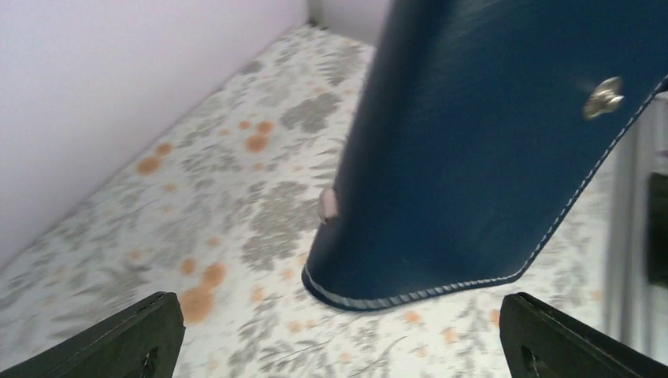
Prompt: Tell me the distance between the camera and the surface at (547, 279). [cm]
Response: The surface at (547, 279) appears at a camera distance of 43.8 cm.

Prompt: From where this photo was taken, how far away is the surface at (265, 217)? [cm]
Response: Measured from the camera, the surface at (265, 217) is 50.0 cm away.

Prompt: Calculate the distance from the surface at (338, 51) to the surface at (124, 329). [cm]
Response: Taking depth into account, the surface at (338, 51) and the surface at (124, 329) are 76.1 cm apart.

